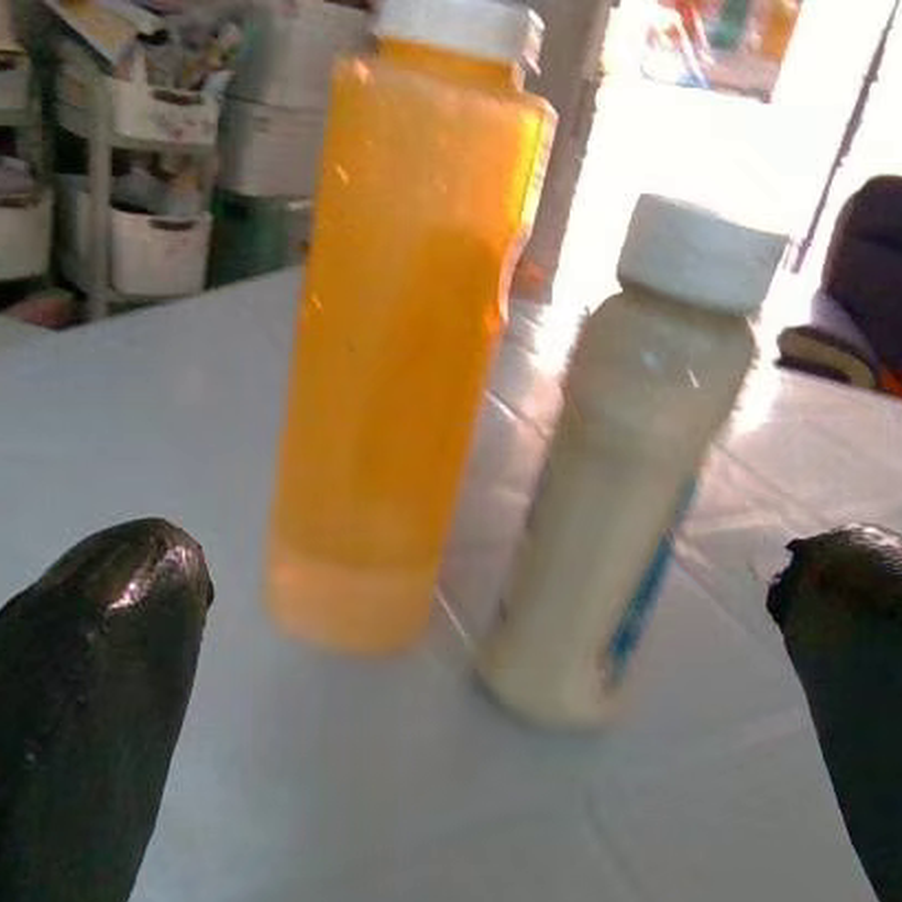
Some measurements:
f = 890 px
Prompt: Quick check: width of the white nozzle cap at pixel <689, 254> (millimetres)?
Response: 19

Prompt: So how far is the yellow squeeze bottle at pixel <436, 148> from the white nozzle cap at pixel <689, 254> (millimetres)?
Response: 61

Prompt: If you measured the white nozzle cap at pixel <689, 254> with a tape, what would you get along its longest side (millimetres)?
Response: 33

